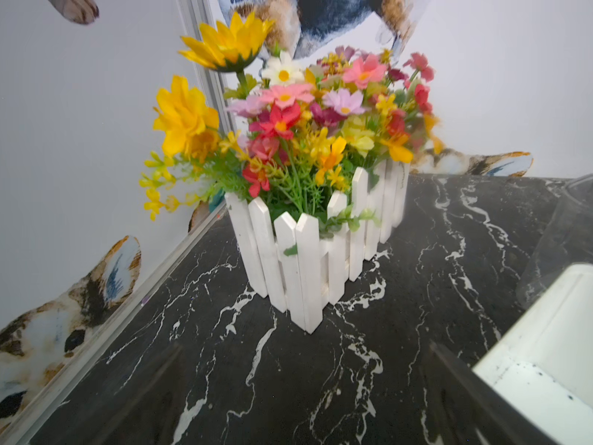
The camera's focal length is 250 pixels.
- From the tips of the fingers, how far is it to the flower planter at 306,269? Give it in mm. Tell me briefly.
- About 92 millimeters from the flower planter at 306,269.
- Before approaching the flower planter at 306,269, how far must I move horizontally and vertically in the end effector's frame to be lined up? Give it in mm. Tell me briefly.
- Go 1 millimeter to the left and 28 millimeters down.
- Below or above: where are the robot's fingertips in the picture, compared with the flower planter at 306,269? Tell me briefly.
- In the picture, the robot's fingertips are below the flower planter at 306,269.
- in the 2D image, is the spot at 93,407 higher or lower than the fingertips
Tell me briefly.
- The spot at 93,407 is lower in the 2D image.
